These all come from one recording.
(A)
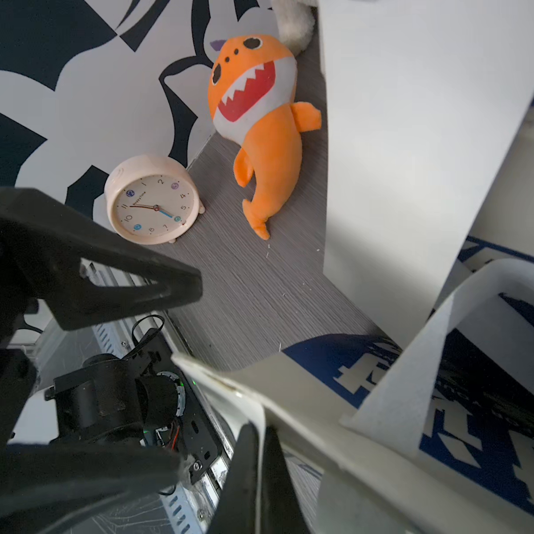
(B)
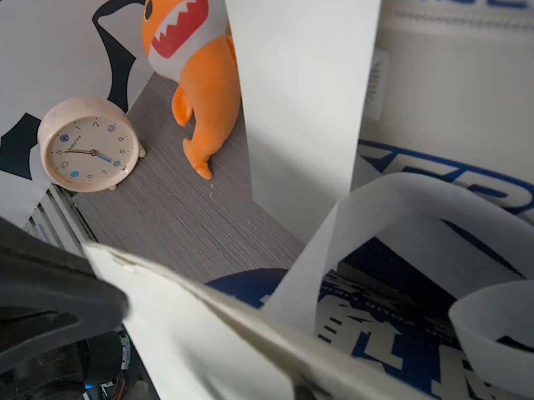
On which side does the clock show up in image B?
left

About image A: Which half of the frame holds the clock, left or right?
left

